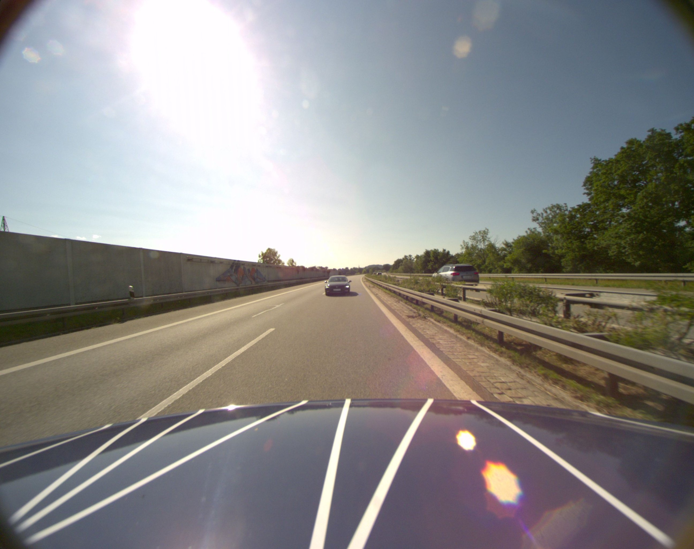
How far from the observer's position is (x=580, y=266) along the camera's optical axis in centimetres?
3838

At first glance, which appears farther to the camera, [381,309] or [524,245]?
[524,245]

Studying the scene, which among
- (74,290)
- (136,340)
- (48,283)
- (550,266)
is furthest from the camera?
(550,266)

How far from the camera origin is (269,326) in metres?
7.99

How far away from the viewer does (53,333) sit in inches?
294

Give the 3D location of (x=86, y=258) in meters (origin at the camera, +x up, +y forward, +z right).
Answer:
(0.78, 10.02, -10.79)

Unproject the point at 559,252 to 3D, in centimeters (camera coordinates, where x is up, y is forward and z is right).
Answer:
(427, 4217, 3656)

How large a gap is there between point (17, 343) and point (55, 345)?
4.01 feet

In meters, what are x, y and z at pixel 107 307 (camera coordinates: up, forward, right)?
(-1.10, 8.82, -8.71)

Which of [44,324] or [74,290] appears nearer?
[44,324]

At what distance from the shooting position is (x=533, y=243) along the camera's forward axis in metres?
47.7

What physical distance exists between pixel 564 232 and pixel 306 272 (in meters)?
47.8

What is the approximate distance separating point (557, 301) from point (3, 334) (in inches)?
553

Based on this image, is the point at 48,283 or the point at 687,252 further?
the point at 687,252

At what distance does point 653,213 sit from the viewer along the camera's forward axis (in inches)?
916

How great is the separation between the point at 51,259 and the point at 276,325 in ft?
28.6

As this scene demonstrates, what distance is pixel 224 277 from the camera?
2066cm

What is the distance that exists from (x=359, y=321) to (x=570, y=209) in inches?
2218

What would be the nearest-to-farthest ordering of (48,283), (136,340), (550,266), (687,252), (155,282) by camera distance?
(136,340) < (48,283) < (155,282) < (687,252) < (550,266)

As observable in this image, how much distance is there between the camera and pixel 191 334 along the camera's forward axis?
23.4ft

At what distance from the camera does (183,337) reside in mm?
6950

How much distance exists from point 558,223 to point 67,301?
58.4 m

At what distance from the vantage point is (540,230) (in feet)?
156
